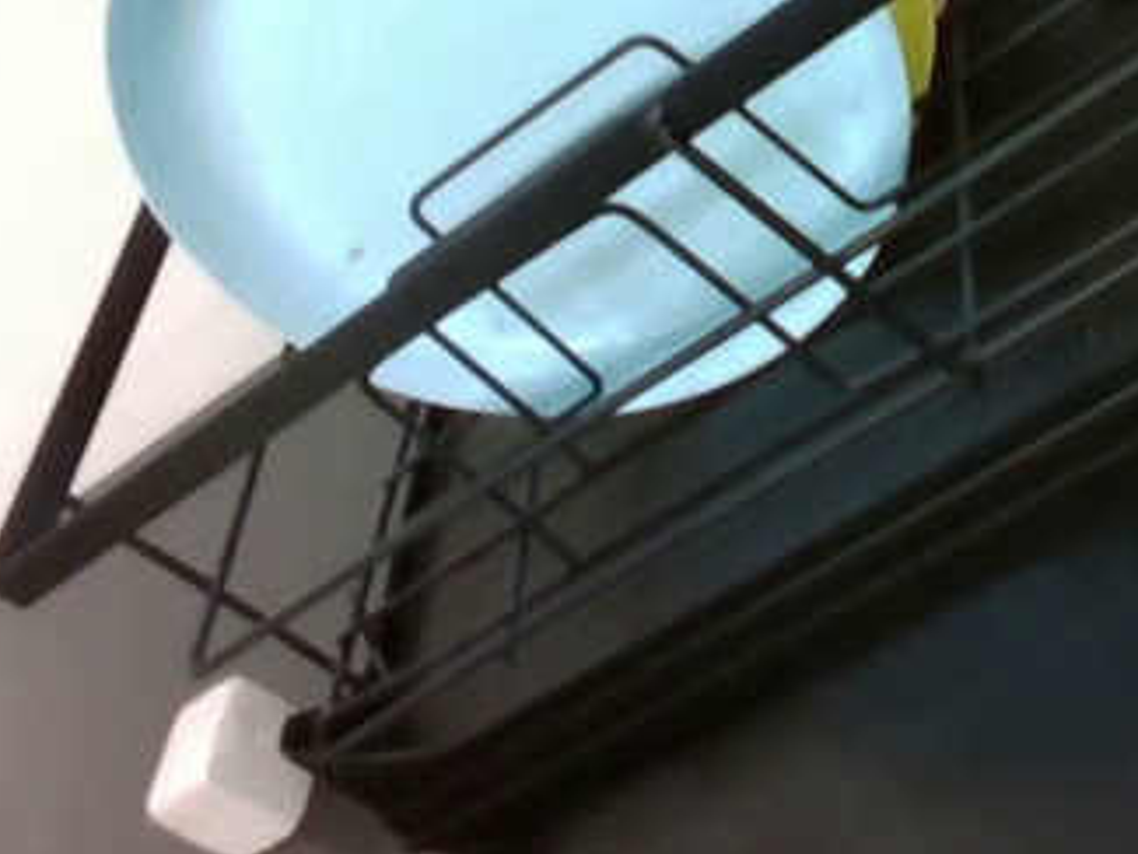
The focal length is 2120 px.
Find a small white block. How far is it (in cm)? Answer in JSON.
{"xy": [232, 792], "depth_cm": 58.8}
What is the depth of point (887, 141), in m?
0.529
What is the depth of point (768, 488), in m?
0.523
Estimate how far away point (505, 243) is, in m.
0.428
